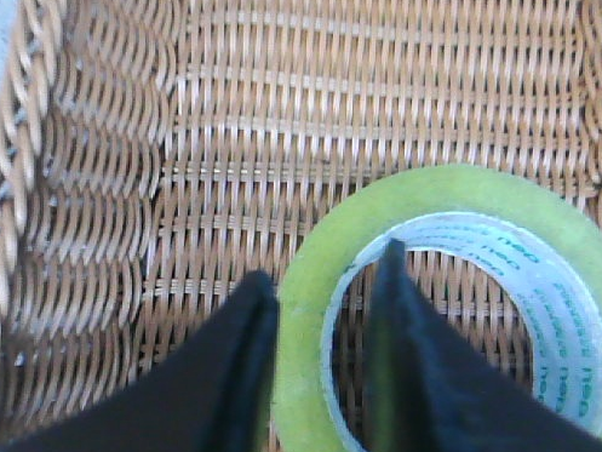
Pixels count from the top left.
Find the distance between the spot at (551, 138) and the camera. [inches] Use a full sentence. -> The distance between the lens and the spot at (551, 138) is 9.3 in.
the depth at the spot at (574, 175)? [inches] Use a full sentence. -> The spot at (574, 175) lies at roughly 9.2 in from the camera.
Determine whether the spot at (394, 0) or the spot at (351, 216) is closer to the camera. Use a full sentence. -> Of the spot at (394, 0) and the spot at (351, 216), the shallower in depth is the spot at (351, 216).
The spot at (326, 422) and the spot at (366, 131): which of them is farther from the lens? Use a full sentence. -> Between the spot at (366, 131) and the spot at (326, 422), the one that lies farther from the camera is the spot at (366, 131).
